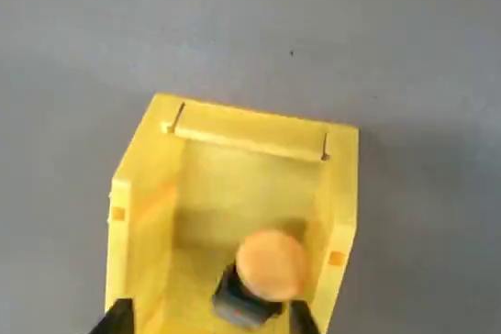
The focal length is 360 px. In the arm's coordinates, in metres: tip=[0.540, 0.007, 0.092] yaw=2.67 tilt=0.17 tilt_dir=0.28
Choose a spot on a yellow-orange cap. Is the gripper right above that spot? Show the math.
Yellow-orange cap: at (266, 270)
Where the gripper would land: (237, 241)
Offset right in the image ≈ 0.021 m
Offset up in the image ≈ -0.002 m
Image right, in the arm's axes = (cos(yaw), sin(yaw)) = (cos(2.67), sin(2.67)) = (-0.891, 0.454)
Image up, in the arm's axes = (-sin(yaw), cos(yaw)) = (-0.454, -0.891)
Move = offset right × image right + offset up × image up = 0.021 × (-0.891, 0.454) + (-0.002) × (-0.454, -0.891) = (-0.018, 0.011) m
Target = tip + move = (0.540, 0.007) + (-0.018, 0.011) = (0.522, 0.018) m
Distance to move = √((-0.018)² + 0.011²) = 0.021 m
Lined up (within 0.02 m)? 0.021 ≥ 0.02, so no
